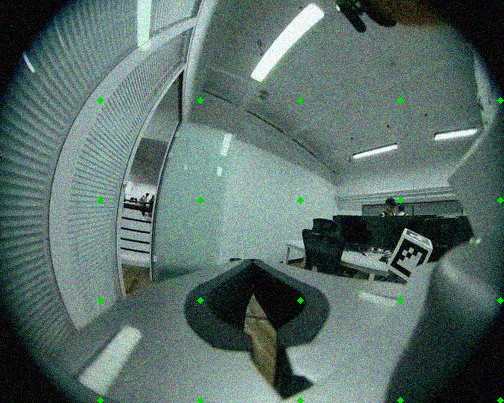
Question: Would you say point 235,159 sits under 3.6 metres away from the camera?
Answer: yes

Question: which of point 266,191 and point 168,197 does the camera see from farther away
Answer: point 266,191

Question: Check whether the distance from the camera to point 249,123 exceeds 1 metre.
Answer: yes

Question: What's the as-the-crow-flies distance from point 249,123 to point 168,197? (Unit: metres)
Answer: 2.39 metres

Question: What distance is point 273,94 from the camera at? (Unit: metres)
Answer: 1.75 metres

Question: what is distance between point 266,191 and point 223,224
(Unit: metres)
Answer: 1.10 metres

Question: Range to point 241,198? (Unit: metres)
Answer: 2.16 metres

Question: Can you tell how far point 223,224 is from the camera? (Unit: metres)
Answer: 1.95 metres

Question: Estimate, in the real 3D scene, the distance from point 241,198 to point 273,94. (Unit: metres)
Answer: 2.12 metres

